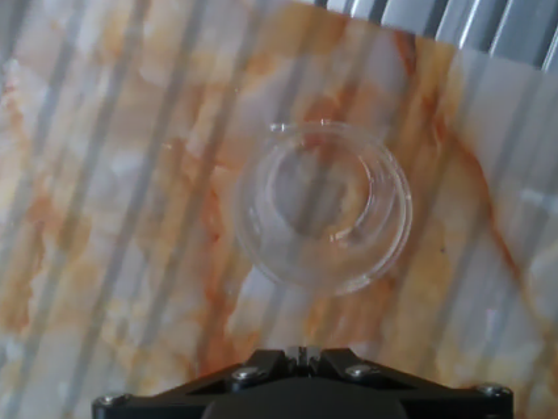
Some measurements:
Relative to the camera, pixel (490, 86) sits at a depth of 0.410 metres.
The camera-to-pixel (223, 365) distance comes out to 0.450 metres.
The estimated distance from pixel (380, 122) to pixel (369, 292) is 0.124 metres.
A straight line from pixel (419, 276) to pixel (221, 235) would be 0.148 metres long.
